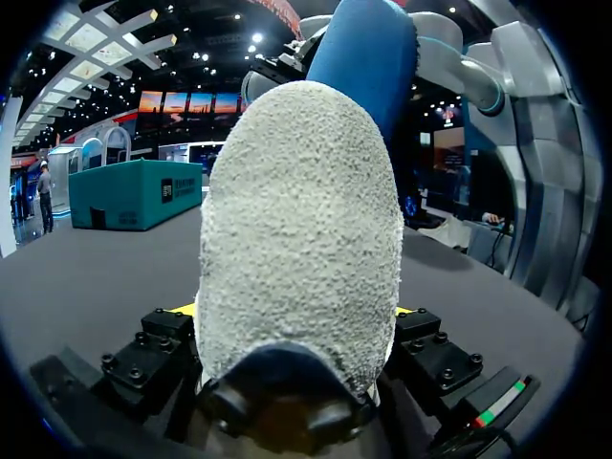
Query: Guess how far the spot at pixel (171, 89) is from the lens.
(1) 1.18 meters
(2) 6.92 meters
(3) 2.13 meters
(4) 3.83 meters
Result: 4
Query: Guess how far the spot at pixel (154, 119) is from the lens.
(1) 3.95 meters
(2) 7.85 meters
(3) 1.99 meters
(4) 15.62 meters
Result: 1
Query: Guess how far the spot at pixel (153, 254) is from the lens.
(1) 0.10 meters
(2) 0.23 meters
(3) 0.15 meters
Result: 2
